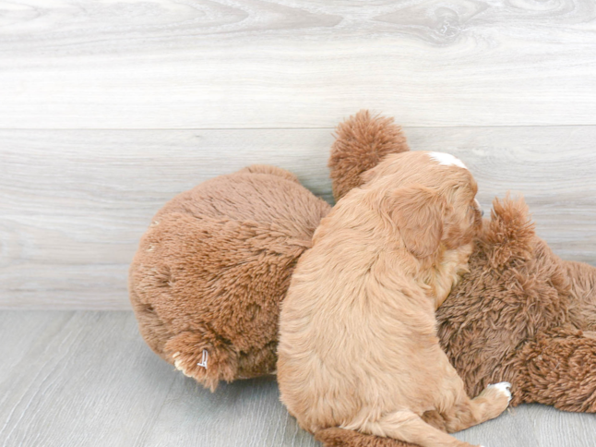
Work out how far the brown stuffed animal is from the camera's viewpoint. 0.761 m.
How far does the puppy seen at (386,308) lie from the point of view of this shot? 0.679 m.
